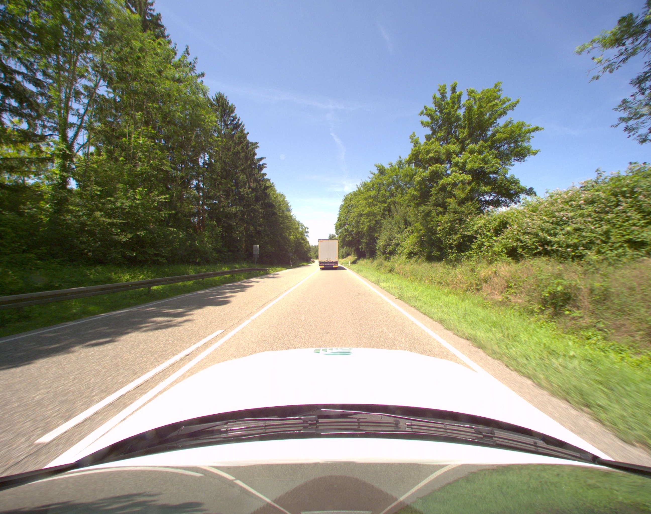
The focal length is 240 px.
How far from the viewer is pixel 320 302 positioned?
867 centimetres

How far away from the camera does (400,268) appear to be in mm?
21705

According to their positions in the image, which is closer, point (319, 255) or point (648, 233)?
point (648, 233)

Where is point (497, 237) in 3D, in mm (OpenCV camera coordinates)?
(8597, -918, 12488)

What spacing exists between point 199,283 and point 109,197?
6.34 m

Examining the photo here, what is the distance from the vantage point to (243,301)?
876 centimetres

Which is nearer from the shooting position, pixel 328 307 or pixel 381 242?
pixel 328 307

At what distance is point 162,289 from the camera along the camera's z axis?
10471mm

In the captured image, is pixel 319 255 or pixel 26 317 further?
pixel 319 255

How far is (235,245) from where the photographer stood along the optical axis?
29.8 m

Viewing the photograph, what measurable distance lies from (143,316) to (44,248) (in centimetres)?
792

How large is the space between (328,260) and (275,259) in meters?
19.8

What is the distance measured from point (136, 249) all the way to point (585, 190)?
2134cm

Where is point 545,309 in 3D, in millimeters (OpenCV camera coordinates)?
(5870, 1458, 6647)

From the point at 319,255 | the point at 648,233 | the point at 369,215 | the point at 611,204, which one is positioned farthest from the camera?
the point at 369,215

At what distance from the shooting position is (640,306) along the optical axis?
15.2 ft

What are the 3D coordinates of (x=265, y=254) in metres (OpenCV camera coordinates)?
(-10.42, -0.16, 39.41)

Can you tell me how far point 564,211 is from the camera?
327 inches

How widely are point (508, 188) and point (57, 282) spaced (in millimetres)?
21987

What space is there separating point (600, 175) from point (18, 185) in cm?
2804

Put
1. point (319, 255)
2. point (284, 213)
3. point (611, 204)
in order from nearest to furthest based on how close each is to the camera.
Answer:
1. point (611, 204)
2. point (319, 255)
3. point (284, 213)

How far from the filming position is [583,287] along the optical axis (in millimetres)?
5811

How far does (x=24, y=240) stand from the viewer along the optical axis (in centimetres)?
993
